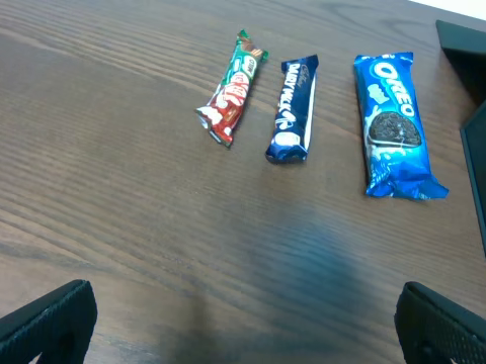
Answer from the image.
Robot, how far forward along the tool axis is the green-and-red chocolate bar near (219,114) from your fingertips? Use a full sentence.
In the gripper's forward direction, the gap from the tips to the green-and-red chocolate bar measures 0.191 metres.

Operator check: the green-and-red chocolate bar left or right of TCP? Use a full sentence.
Relative to the gripper, the green-and-red chocolate bar is on the left.

Need the vertical delta between the gripper's pointing axis and the green-and-red chocolate bar in gripper coordinates. Use a full sentence.
The vertical component of the green-and-red chocolate bar's offset from the gripper axis, in the wrist image, is 0.005 metres up.

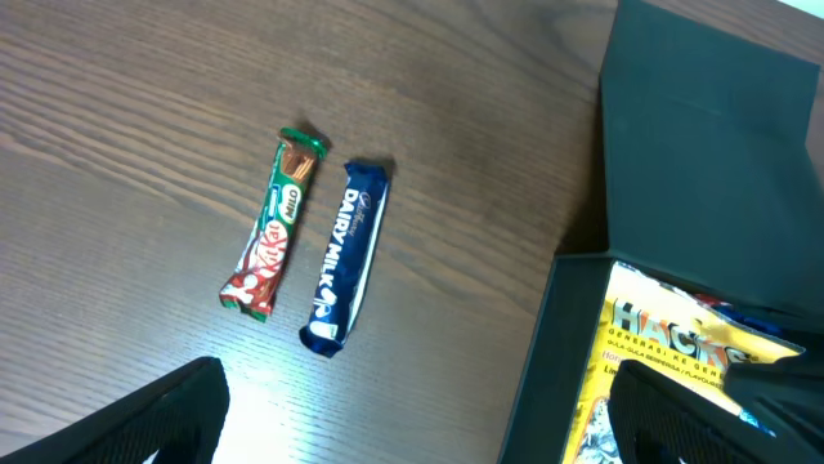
Robot, how far forward along the tool axis is the red-green Milo KitKat bar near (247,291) from your fingertips? Use a full sentence.
In the gripper's forward direction, the gap from the tips to the red-green Milo KitKat bar measures 0.176 metres.

Operator check: the red-green Milo KitKat bar left or right of TCP? Use a full sentence.
Relative to the gripper, the red-green Milo KitKat bar is on the left.

